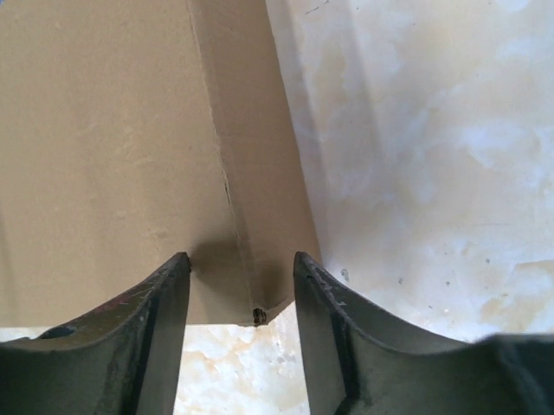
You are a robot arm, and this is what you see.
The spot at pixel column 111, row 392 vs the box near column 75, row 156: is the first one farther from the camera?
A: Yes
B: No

B

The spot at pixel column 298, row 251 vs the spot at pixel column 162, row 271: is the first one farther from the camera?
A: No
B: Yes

B

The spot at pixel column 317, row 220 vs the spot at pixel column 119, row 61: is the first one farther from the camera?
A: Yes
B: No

A

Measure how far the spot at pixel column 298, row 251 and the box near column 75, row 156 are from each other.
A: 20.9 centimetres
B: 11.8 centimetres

B

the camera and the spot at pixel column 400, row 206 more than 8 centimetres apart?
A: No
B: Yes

B

